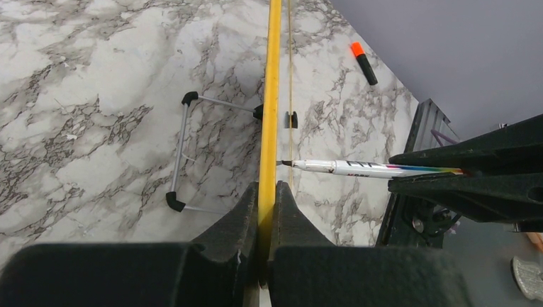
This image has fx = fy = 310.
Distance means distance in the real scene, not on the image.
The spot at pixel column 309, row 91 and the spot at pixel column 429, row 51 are 0.386m apart.
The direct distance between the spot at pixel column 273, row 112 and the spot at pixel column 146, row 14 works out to 0.381m.
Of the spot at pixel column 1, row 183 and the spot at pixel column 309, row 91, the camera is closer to the spot at pixel column 1, row 183.
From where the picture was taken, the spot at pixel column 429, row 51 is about 0.723m away.
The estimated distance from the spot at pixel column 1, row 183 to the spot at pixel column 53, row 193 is 0.038m.
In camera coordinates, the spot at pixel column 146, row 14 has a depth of 0.424m.
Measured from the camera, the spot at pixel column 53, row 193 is 0.288m away.
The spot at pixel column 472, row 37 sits 0.662m from the camera.
